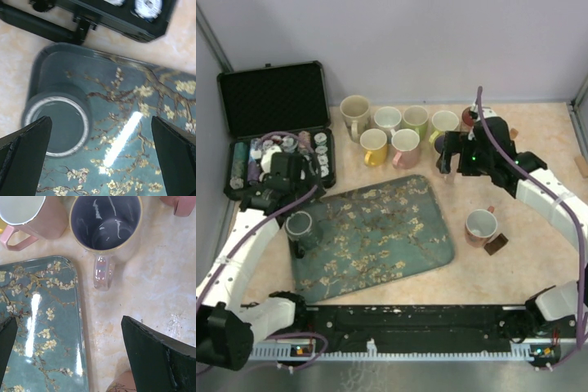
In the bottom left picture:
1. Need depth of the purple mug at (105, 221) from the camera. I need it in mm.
309
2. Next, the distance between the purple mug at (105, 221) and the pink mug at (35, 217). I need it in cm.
12.7
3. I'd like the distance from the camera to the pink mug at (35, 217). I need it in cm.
22.9
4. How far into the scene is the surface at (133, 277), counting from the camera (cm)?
31.6
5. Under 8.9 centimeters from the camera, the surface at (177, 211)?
No.
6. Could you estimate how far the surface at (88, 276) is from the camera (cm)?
33.0
